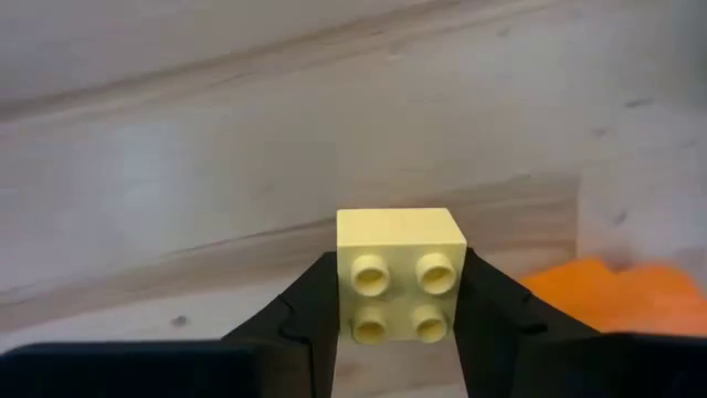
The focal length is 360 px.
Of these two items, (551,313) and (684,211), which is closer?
(551,313)

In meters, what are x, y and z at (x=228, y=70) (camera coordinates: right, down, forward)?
(-0.036, -0.037, 0.101)

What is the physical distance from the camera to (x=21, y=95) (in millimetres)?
101

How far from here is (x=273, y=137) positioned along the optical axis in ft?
0.356

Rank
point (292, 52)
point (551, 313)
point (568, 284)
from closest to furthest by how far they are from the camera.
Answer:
1. point (551, 313)
2. point (292, 52)
3. point (568, 284)

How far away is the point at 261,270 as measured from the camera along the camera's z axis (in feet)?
0.412

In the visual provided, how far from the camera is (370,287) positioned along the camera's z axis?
0.087m

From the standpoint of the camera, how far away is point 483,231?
0.124 meters

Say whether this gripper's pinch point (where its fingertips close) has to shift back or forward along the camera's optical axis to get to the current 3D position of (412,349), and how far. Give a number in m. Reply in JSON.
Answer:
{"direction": "forward", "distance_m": 0.033}

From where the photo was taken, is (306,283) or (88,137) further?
(88,137)

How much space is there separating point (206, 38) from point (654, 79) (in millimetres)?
132

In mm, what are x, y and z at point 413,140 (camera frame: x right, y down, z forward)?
(18, -19, 111)

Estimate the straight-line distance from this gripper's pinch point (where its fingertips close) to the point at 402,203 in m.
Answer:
0.021

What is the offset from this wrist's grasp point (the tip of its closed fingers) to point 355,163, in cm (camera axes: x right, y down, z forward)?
(-1.1, -3.1, 0.3)

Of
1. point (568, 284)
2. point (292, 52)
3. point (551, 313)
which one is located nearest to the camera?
point (551, 313)

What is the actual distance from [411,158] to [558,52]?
52 millimetres

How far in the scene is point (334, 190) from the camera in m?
0.116

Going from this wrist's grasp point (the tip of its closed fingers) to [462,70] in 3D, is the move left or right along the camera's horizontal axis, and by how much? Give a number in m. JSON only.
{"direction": "right", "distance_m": 0.021}

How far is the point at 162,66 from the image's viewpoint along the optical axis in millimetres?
100

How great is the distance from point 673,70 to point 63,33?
6.86 inches

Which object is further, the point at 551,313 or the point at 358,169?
the point at 358,169

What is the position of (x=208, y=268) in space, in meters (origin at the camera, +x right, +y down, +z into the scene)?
(-0.052, 0.023, 0.125)

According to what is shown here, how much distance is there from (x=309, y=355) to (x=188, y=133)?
77 mm

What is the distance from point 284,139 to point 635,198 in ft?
0.393

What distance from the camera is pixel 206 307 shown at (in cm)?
13.1

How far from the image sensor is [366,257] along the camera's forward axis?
8.6 cm
